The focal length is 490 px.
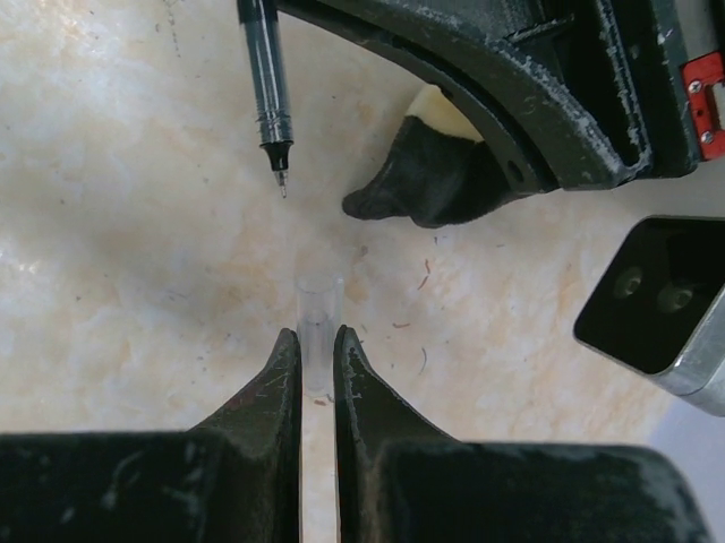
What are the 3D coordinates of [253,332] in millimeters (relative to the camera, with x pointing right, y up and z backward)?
(-68, -38, -300)

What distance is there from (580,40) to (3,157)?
24.2cm

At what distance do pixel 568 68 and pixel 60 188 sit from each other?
0.230 meters

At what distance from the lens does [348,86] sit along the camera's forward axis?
0.293 meters

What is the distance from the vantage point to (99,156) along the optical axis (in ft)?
0.781

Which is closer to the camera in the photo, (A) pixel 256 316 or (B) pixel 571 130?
(B) pixel 571 130

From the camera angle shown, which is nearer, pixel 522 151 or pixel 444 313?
pixel 522 151

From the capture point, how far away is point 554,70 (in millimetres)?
112

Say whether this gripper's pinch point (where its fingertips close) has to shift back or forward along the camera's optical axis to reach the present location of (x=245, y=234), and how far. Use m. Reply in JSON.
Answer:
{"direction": "forward", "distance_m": 0.135}

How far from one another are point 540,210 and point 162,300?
288 millimetres

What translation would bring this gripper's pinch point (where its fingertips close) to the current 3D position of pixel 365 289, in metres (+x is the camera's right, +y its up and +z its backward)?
(0.014, 0.010, -0.184)

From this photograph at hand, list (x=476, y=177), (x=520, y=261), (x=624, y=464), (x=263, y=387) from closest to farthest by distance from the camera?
1. (x=624, y=464)
2. (x=263, y=387)
3. (x=476, y=177)
4. (x=520, y=261)

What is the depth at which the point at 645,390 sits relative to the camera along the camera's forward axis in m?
0.529

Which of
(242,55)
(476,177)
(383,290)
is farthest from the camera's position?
(383,290)

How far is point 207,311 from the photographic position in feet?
0.930

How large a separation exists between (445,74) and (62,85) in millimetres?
194

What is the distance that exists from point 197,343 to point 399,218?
15.2 centimetres

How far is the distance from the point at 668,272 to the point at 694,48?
0.056 metres

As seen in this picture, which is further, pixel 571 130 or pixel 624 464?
pixel 571 130

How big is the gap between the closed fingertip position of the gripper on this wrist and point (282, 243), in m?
0.157

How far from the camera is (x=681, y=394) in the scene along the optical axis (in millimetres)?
119

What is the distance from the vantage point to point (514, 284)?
0.398 metres

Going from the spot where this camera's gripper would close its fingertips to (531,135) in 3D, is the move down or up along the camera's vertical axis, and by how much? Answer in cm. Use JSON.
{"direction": "up", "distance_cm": 5.5}

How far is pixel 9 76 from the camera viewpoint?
0.213 m

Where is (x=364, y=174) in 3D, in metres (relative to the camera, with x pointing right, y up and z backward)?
(0.001, 0.061, -0.311)

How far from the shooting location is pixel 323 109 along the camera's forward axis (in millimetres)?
288

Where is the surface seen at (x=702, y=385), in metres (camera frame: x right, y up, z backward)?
(0.079, -0.026, -0.117)
